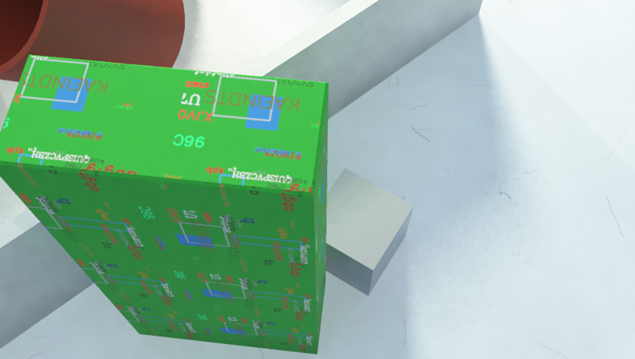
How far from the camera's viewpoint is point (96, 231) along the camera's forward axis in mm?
219

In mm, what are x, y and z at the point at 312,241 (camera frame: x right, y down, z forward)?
(-1, 18, 206)

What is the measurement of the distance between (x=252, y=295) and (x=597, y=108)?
0.776 feet

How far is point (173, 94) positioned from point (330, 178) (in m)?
0.19

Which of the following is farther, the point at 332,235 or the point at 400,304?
the point at 400,304

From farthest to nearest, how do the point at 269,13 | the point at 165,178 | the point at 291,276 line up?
the point at 269,13 → the point at 291,276 → the point at 165,178

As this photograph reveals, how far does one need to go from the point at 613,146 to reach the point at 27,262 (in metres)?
0.30

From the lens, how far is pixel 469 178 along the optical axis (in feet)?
1.22

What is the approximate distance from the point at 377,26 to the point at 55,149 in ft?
0.67

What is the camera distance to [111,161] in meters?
0.18

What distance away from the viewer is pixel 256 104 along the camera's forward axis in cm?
19.0

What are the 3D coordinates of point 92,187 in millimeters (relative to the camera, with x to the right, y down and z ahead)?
(-60, 2, 189)

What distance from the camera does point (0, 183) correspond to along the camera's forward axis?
1.212ft

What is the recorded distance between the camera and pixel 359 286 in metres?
0.34

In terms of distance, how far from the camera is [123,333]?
336 millimetres

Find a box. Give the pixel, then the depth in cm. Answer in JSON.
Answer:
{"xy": [180, 193], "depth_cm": 18.6}

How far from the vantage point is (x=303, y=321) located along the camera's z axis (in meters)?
0.28

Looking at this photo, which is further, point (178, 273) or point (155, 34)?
point (155, 34)
